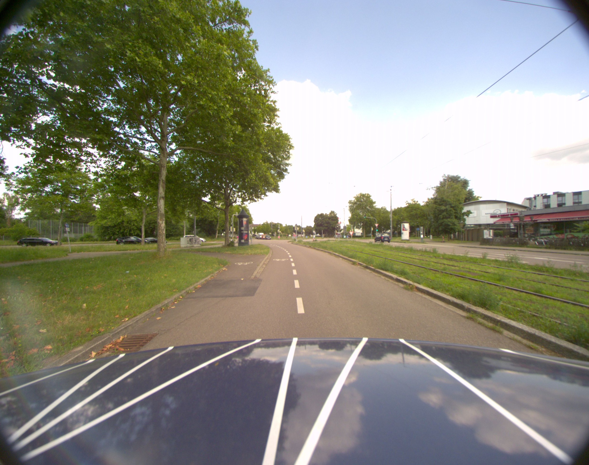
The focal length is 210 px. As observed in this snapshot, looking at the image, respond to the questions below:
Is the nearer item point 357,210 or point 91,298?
point 91,298

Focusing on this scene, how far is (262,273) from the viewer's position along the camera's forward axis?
9.02m

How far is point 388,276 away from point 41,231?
299 ft

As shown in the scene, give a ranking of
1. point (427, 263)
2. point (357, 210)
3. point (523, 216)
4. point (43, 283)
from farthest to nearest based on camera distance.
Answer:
point (357, 210)
point (523, 216)
point (427, 263)
point (43, 283)

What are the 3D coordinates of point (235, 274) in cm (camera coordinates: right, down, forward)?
(-244, 163, 843)

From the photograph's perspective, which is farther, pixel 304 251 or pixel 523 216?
pixel 523 216

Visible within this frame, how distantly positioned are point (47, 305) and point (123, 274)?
2.96 m

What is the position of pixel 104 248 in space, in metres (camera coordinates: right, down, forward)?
(-22.29, 1.63, 24.17)

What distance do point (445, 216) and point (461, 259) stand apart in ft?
93.3

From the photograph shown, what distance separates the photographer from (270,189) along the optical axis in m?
17.9

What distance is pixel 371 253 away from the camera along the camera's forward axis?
16739mm

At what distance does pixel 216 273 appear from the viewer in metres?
8.41

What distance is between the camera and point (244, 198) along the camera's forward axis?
25947 millimetres

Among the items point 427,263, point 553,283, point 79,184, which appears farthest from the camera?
point 79,184

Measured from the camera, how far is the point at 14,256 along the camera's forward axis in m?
12.2

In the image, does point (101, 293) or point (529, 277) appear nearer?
point (101, 293)

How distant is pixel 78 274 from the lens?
25.2 feet

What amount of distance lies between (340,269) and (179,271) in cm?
677

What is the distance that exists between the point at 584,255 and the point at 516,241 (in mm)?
7733

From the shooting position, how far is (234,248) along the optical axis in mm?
21414

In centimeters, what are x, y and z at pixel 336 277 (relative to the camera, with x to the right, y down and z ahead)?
(152, 160, 771)

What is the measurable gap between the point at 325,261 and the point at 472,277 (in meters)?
6.47

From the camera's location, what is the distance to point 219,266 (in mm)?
9438
